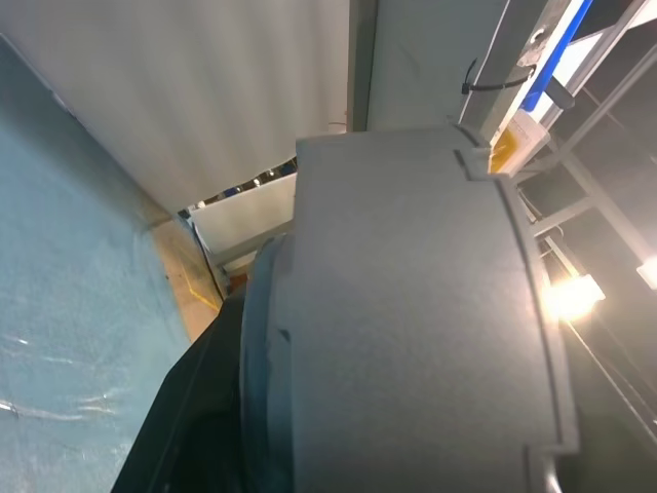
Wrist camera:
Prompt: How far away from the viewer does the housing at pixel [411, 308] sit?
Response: 0.06 meters.

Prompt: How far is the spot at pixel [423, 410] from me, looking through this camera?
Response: 0.06 meters.

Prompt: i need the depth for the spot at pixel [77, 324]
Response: 0.31 meters.

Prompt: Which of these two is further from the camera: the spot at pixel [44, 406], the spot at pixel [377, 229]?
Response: The spot at pixel [44, 406].

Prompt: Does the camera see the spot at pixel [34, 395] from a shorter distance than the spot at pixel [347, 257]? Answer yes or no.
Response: No.

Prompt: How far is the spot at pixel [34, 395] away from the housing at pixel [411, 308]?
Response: 0.27 meters.

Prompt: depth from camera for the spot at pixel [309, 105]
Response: 0.83 meters.

